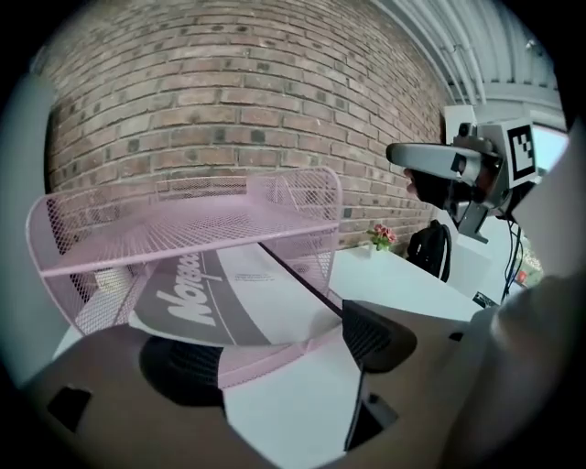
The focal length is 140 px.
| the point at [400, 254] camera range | 892 millimeters. |
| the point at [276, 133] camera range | 347 millimeters. |
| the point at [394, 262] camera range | 504 millimeters. |
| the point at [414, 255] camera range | 627 millimeters. |
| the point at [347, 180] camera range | 491 millimeters. |
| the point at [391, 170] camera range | 564 millimeters. |
